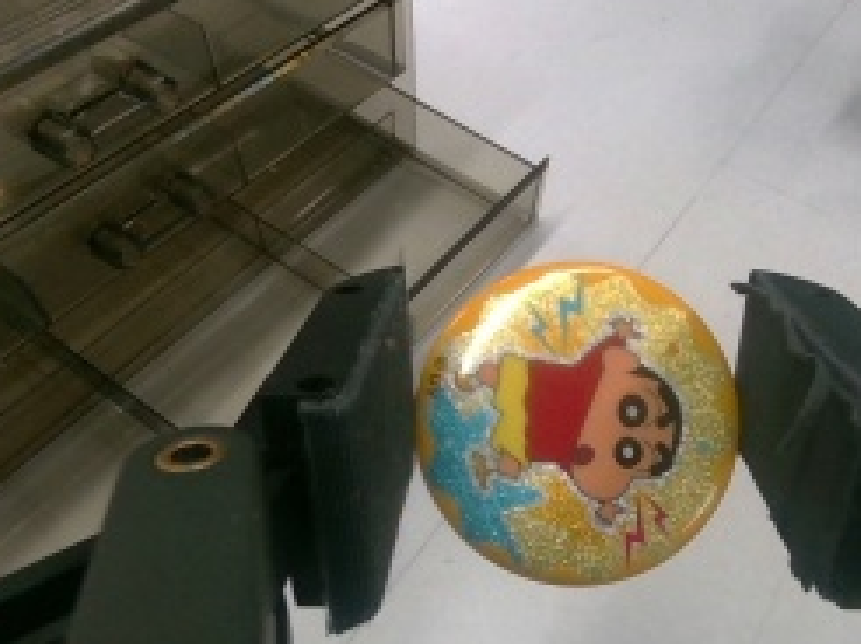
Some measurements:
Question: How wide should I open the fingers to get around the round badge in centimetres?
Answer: 4.0 cm

